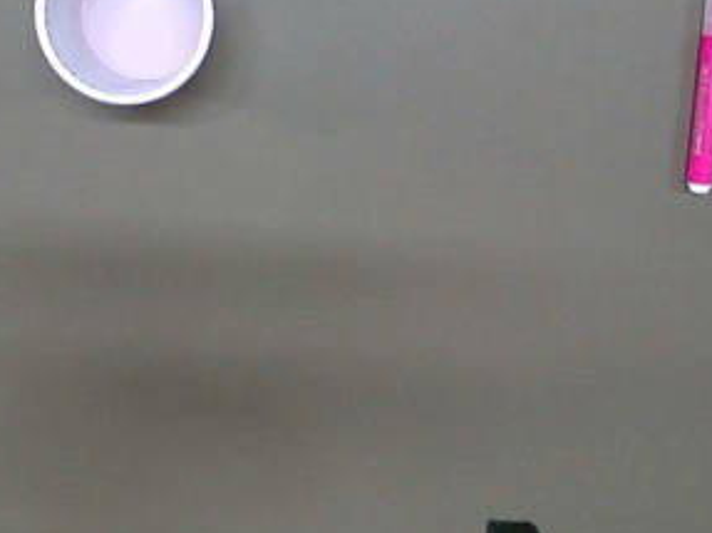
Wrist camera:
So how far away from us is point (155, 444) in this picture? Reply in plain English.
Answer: The distance from the camera to point (155, 444) is 62.7 cm.
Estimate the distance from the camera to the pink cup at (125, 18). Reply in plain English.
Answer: The pink cup at (125, 18) lies at roughly 55.1 cm from the camera.
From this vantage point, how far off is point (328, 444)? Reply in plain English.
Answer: Point (328, 444) lies at roughly 63.8 cm from the camera.
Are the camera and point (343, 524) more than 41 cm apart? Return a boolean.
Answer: true
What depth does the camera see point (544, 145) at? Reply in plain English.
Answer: Seen from the camera, point (544, 145) lies at a depth of 60.3 cm.
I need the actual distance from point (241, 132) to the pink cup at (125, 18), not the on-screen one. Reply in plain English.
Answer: Point (241, 132) and the pink cup at (125, 18) sit about 9.8 cm from each other.
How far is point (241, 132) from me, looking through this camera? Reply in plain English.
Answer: Point (241, 132) appears at a camera distance of 58.3 cm.
